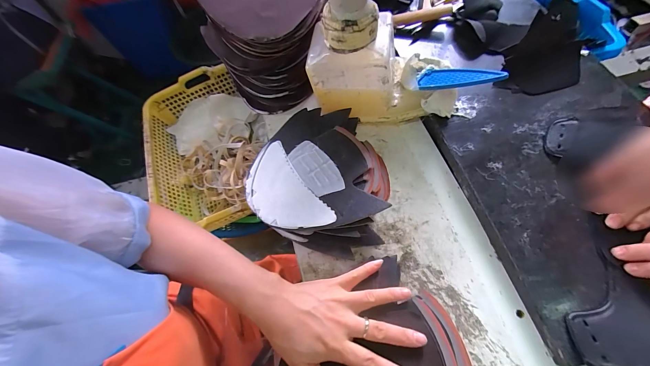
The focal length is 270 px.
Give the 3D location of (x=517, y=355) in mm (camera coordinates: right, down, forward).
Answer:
(216, 194, 307)

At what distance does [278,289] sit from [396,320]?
5.30 inches

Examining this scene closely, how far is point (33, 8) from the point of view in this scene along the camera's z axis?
1053 millimetres

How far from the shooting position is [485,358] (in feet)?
1.012

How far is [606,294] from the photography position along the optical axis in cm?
30.3

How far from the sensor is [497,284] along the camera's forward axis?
0.343 metres

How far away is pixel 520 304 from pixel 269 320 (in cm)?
29.7

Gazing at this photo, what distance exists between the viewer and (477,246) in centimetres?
36.4

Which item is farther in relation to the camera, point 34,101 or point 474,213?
point 34,101

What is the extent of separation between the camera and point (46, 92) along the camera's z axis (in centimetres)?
118.1

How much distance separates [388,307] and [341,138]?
0.237 meters

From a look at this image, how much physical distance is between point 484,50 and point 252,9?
406mm

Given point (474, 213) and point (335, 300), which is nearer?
point (335, 300)

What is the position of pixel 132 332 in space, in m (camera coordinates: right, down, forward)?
(-0.136, 0.105, 0.193)

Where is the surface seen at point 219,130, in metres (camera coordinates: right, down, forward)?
(-0.322, -0.161, 0.834)

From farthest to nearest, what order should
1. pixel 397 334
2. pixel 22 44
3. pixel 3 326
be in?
pixel 22 44
pixel 397 334
pixel 3 326

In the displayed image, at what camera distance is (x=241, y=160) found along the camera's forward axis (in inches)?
27.71

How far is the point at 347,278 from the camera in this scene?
1.053ft

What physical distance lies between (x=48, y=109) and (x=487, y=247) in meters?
1.749

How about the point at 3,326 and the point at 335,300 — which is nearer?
the point at 3,326

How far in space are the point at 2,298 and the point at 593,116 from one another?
0.612 meters

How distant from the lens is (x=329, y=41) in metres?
0.359

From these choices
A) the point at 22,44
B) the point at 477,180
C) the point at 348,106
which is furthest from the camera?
the point at 22,44
